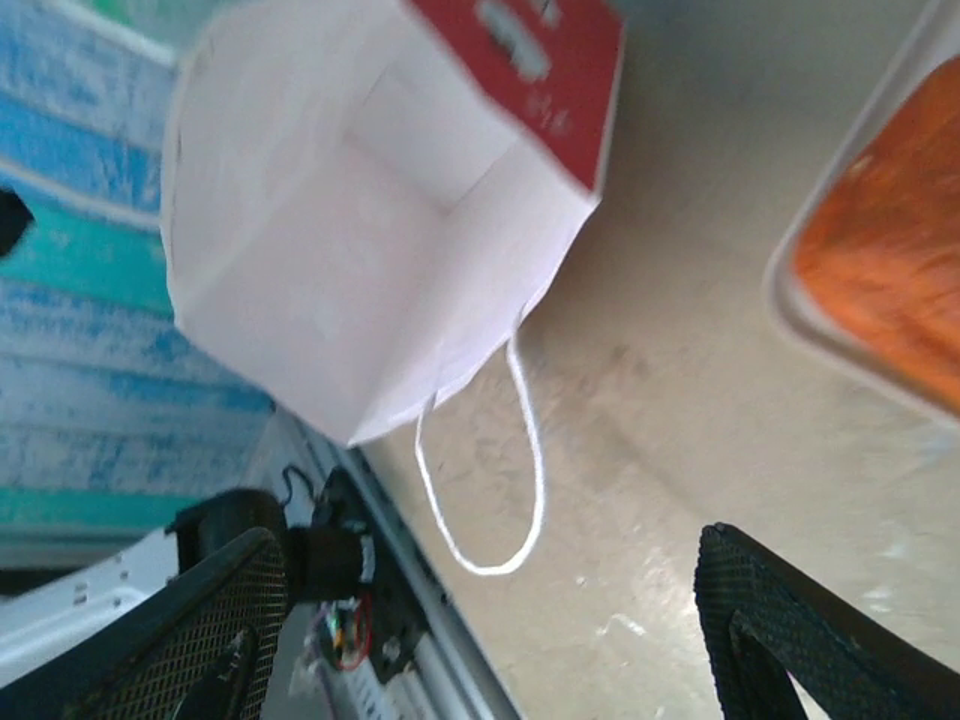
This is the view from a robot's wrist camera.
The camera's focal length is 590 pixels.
1. Compared with the gripper, is the tray seen at (932, 44) farther left? Answer in JSON.
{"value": false}
2. Which way, left or right, should the paper bag seen at (384, 165) be dragged across the image to reach the tray seen at (932, 44)? Answer in JSON.
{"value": "right"}
3. Destination is the tray seen at (932, 44). Moving the paper bag seen at (384, 165) there: closer to the camera or farther from the camera? Answer in JSON.
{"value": "closer"}
4. The gripper should steer clear of the tray seen at (932, 44). Does that mean moving down or up in the image? Answer in JSON.
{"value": "down"}
